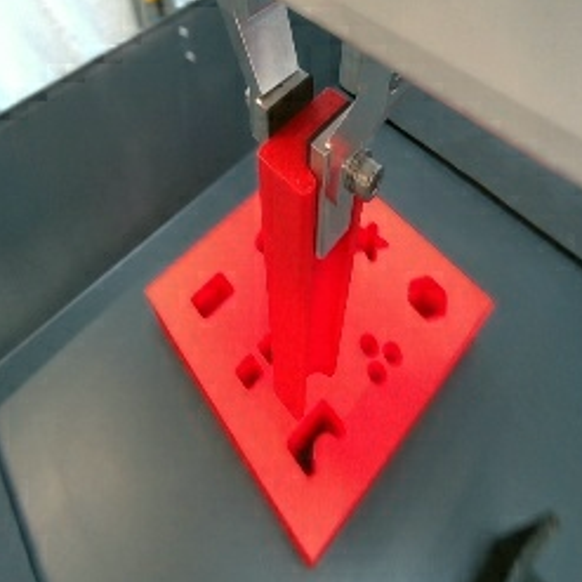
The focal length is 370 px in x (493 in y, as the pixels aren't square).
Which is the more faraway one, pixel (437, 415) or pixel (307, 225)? Pixel (437, 415) is further away.
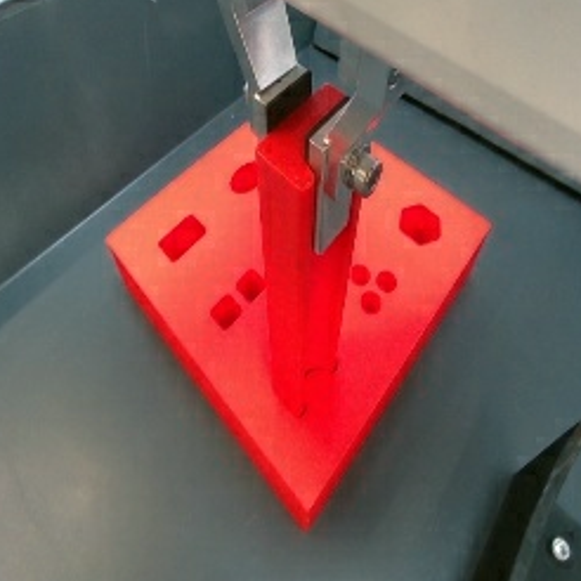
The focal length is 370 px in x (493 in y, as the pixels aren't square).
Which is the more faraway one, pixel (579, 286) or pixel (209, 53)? Pixel (209, 53) is further away.
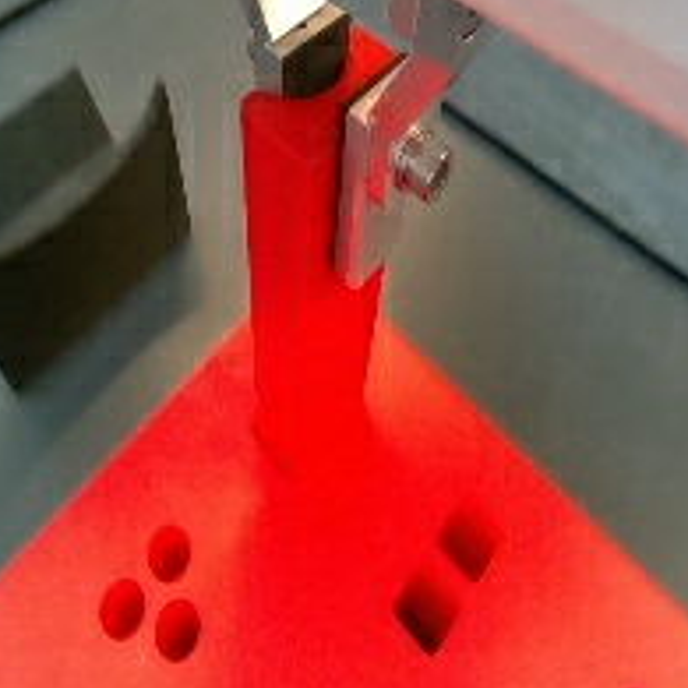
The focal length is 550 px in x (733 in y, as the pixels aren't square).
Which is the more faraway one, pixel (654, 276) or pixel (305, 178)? Pixel (654, 276) is further away.
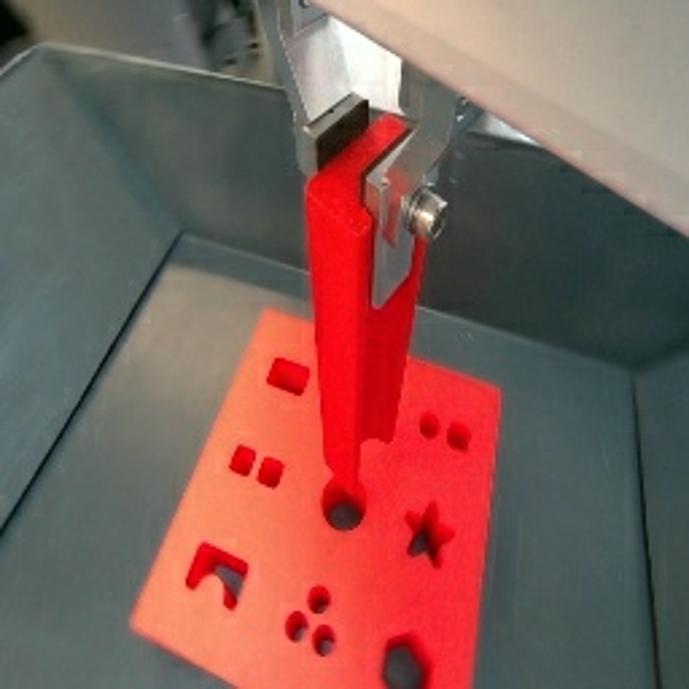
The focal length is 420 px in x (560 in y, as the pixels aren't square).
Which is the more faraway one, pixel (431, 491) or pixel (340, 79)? Pixel (431, 491) is further away.
